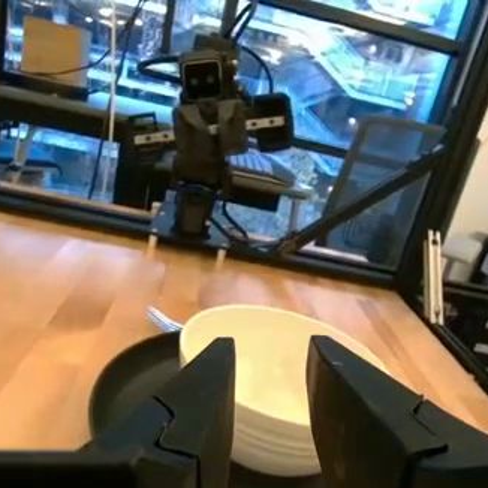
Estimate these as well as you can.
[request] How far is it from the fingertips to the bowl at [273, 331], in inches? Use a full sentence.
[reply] The gap from the gripper tips to the bowl at [273, 331] is around 11.2 inches.
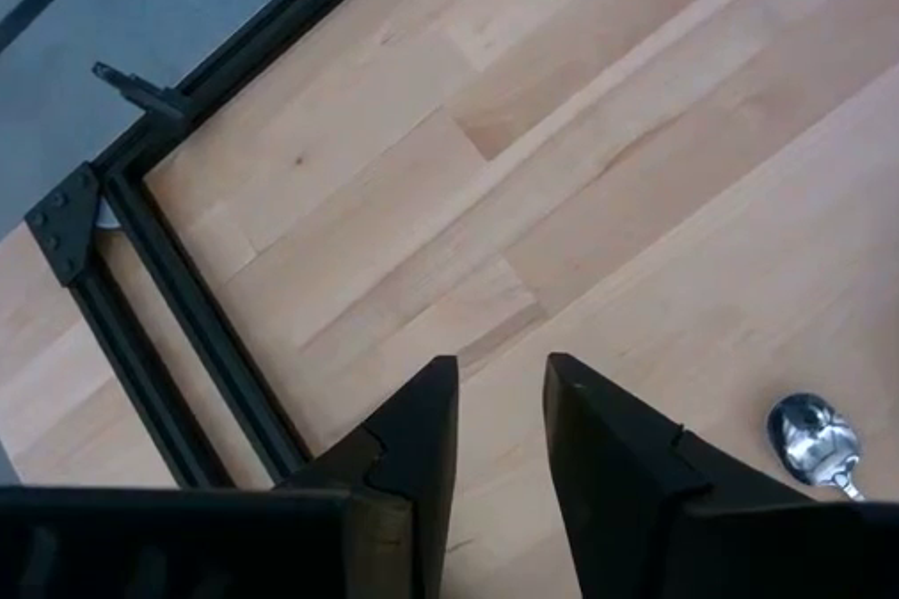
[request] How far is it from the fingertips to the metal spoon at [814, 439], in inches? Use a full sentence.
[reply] The gap from the gripper tips to the metal spoon at [814, 439] is around 9.8 inches.
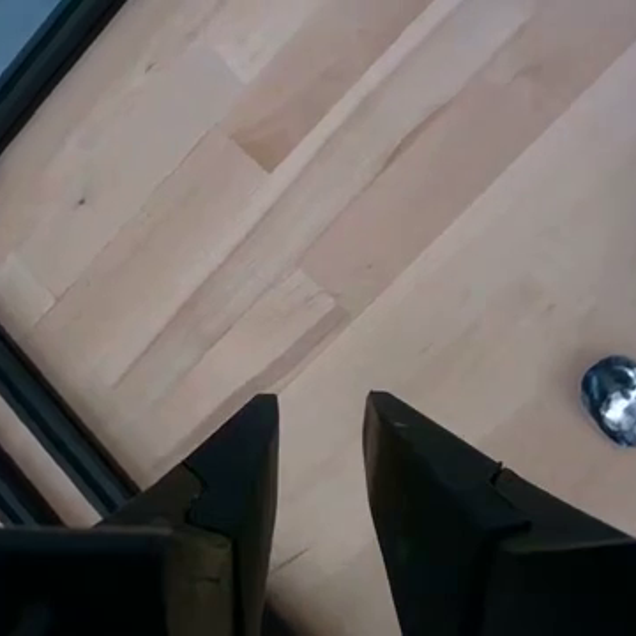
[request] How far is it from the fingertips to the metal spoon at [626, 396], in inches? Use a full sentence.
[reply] The gap from the gripper tips to the metal spoon at [626, 396] is around 9.4 inches.
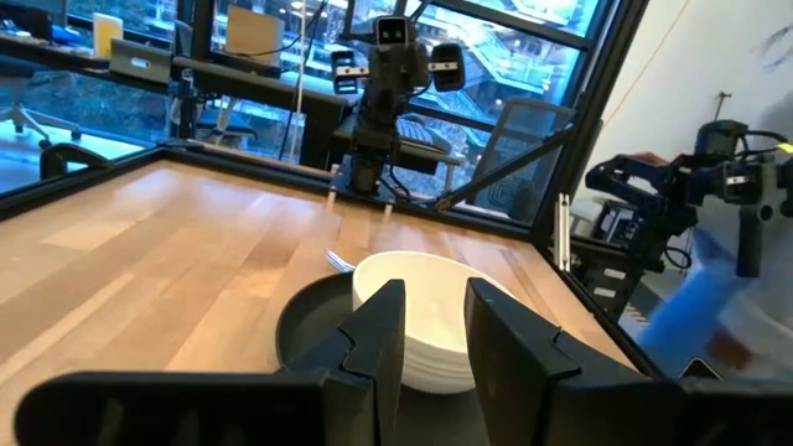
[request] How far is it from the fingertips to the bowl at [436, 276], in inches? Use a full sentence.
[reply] The gap from the gripper tips to the bowl at [436, 276] is around 11.2 inches.
